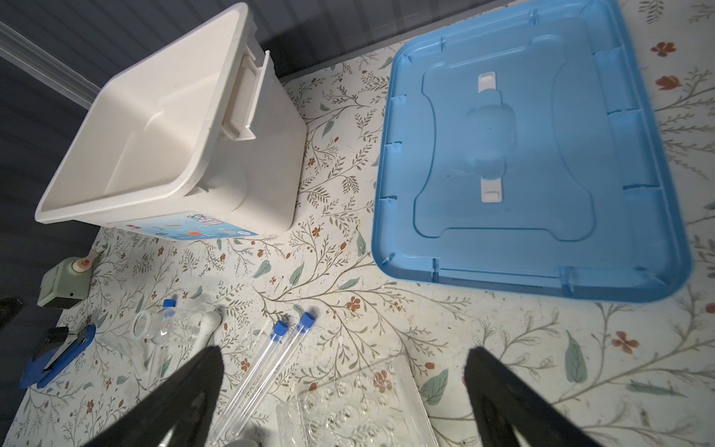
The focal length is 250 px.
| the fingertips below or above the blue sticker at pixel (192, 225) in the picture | below |
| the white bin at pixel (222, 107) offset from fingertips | 4.3 inches left, then 2.7 inches up, then 7.5 inches forward |
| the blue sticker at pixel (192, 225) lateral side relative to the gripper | left |
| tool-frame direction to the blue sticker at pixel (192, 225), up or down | down |
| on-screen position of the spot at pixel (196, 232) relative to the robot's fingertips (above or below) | above |
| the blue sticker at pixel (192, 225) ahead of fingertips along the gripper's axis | 9.3 inches |
